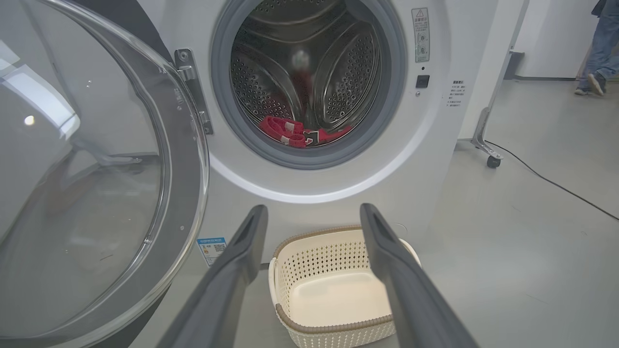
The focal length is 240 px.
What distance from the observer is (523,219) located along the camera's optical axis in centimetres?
71.9

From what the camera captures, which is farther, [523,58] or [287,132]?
[523,58]

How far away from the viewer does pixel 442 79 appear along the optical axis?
380mm

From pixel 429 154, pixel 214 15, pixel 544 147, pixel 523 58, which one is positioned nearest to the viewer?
pixel 214 15

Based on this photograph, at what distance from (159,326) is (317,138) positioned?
0.497 m

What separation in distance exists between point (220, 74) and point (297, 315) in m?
0.473

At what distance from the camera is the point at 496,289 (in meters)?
0.523

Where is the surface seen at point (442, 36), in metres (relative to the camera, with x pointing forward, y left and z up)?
(0.350, -0.201, 0.196)

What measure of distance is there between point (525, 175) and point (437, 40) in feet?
2.982

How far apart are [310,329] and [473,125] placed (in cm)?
112.5

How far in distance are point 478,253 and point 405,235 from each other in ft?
0.748

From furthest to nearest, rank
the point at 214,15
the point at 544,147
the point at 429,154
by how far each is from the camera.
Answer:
the point at 544,147, the point at 429,154, the point at 214,15

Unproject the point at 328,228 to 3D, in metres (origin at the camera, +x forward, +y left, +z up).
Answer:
(0.530, -0.045, -0.135)

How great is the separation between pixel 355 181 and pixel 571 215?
80.3 cm

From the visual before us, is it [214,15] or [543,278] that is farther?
[543,278]

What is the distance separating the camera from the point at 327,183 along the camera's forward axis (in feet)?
1.594

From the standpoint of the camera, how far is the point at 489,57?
35.60 inches

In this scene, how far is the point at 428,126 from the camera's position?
41.9 centimetres

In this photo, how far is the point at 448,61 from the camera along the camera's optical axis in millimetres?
363

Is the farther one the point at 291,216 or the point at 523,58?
the point at 523,58

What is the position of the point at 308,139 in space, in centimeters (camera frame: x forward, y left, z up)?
(49.7, -0.2, 5.8)

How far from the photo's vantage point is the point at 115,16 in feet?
0.760

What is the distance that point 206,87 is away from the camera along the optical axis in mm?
373
